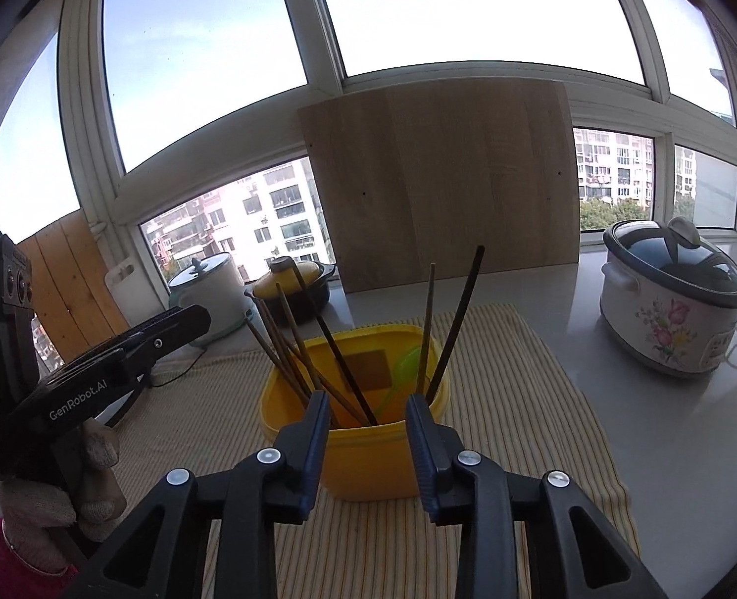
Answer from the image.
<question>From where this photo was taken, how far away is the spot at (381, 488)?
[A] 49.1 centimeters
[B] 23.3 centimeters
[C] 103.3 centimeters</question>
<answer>[B]</answer>
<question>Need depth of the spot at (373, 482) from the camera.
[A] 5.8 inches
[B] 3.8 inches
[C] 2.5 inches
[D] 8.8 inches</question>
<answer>[D]</answer>
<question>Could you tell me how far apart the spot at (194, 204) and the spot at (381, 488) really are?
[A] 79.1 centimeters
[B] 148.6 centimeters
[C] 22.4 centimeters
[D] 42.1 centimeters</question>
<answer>[A]</answer>
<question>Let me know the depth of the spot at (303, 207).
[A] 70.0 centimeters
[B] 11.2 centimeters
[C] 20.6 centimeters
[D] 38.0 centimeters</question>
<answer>[A]</answer>
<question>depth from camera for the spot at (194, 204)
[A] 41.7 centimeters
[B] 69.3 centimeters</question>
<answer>[B]</answer>
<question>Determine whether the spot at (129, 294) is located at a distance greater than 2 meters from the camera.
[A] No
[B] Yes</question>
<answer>[A]</answer>
